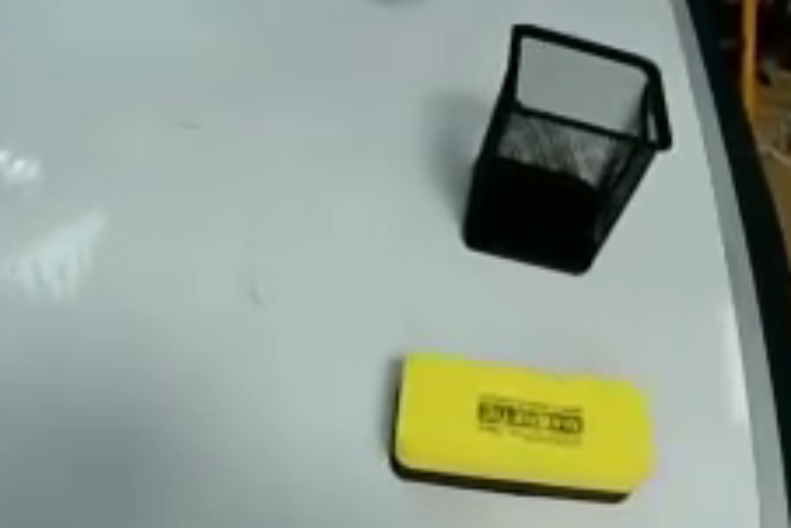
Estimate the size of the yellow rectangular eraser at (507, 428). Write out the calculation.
Actual span ≈ 10.7 cm
Edge pixels: (398, 413), (648, 448)
Apparent span = √((648 - 398)² + (448 - 413)²) = 252 px
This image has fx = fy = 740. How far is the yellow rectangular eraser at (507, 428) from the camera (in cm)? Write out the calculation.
Distance from the camera = focal length × actual span / apparent span = 740 × 10.7 / 252 = 31.4 cm
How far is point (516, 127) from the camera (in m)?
0.32
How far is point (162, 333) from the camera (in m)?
0.31
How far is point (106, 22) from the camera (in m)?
0.43
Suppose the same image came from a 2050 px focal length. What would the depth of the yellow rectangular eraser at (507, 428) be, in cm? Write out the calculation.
Distance from the camera = focal length × actual span / apparent span = 2050 × 10.7 / 252 = 87.0 cm
